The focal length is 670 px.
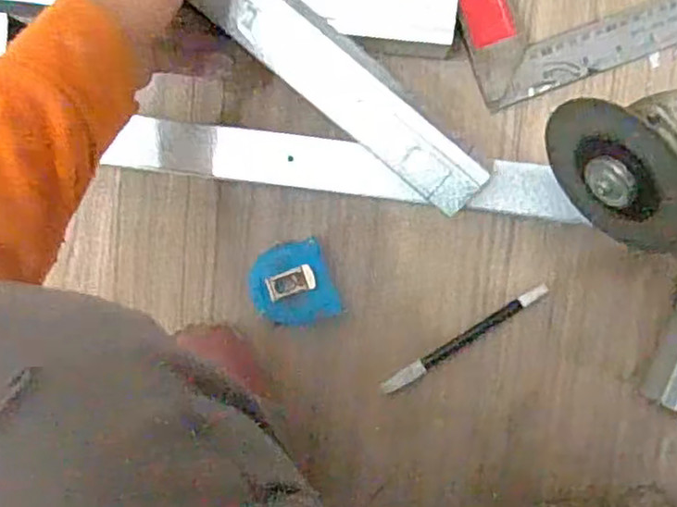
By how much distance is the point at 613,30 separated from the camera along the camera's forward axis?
489 millimetres

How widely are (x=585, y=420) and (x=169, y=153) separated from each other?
367 mm

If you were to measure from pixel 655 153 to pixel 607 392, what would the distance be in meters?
0.243

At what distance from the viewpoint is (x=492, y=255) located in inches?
19.79

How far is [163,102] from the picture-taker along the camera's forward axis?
1.618ft

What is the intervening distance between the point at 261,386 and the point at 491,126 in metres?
0.257

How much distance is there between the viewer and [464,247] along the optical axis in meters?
0.503

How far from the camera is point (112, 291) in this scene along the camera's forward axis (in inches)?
19.80

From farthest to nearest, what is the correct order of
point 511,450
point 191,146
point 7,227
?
point 511,450 > point 191,146 > point 7,227

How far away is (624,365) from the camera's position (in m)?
0.509

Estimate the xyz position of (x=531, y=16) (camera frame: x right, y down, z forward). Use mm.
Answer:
(140, -173, 491)

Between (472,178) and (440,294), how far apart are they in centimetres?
11.8

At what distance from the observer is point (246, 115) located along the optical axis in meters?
0.497

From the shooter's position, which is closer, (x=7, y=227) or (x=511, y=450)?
(x=7, y=227)

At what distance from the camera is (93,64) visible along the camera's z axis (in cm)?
32.4

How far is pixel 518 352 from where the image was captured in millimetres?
508

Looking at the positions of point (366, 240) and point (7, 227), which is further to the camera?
point (366, 240)

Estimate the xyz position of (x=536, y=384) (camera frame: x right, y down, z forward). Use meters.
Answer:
(0.150, 0.099, 0.511)

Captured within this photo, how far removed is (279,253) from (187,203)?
0.082 metres

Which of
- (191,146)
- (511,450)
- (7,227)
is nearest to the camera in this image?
(7,227)

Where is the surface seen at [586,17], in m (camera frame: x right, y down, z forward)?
(0.180, -0.172, 0.490)

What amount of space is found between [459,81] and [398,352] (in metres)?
0.205
